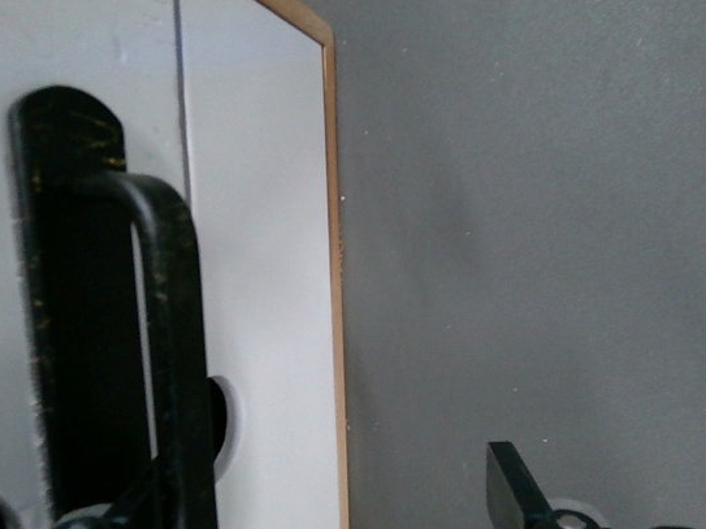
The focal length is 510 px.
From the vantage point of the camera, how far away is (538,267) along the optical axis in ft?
0.780

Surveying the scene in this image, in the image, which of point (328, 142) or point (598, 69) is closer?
point (598, 69)

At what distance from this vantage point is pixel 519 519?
0.371 feet

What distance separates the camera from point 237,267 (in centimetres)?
18.7

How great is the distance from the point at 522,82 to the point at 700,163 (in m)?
0.084

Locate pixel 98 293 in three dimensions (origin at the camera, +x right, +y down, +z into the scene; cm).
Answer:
(-6.5, 0.7, 13.0)

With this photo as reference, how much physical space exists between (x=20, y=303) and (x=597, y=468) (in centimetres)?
24.5

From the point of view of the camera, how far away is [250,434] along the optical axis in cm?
19.9

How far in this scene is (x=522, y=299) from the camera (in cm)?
24.2

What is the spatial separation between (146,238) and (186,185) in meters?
0.055

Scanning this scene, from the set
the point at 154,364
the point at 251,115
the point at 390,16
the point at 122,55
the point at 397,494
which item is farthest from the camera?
the point at 397,494

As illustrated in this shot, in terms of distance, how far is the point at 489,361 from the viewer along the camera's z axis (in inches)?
9.90

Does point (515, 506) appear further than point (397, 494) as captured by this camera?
No

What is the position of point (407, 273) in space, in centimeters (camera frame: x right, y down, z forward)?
(2.9, 0.5, 26.5)

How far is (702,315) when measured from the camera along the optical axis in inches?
8.34

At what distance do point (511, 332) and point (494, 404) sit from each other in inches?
1.55

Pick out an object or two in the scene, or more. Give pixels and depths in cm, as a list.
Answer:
- black handle (167, 359): 11.3 cm

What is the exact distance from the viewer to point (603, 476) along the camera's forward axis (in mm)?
234
